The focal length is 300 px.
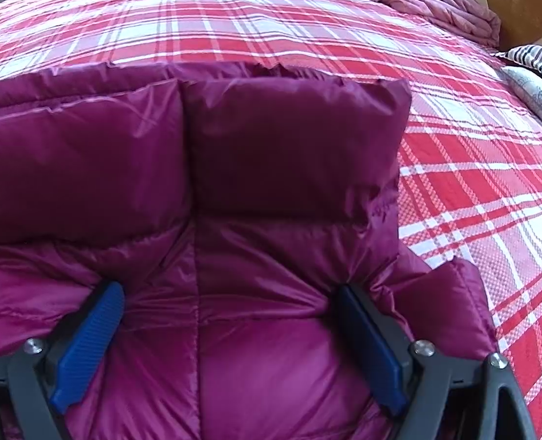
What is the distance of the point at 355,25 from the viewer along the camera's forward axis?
407 mm

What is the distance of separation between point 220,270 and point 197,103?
0.196ft

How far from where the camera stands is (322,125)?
0.10 m

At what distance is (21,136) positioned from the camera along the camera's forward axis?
7.5 centimetres

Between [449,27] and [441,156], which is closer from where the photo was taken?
[441,156]

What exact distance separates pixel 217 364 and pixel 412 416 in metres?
0.07

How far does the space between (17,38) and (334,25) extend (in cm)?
52.1

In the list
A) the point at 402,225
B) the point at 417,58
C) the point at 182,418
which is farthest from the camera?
the point at 417,58

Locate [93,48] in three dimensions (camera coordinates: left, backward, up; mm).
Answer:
(193, -254, 194)

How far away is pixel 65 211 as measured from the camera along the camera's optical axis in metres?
0.09

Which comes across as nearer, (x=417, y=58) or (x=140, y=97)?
(x=140, y=97)

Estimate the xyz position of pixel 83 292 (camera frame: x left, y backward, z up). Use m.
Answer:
(0.072, -0.098, -0.030)

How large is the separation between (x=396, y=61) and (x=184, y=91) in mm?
350

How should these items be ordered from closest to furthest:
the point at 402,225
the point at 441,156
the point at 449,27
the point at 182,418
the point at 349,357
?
the point at 182,418
the point at 349,357
the point at 402,225
the point at 441,156
the point at 449,27

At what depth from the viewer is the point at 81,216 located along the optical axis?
0.09 m

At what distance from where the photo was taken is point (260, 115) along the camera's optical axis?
0.302 ft

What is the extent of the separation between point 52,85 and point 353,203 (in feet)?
0.42

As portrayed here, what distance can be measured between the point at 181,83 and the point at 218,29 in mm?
283

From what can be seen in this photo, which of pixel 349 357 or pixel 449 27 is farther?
pixel 449 27

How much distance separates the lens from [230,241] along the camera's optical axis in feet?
0.36

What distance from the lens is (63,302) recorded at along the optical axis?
9.3 cm

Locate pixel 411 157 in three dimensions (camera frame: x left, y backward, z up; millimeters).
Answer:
(-106, -205, 45)

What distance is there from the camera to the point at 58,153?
0.08 meters
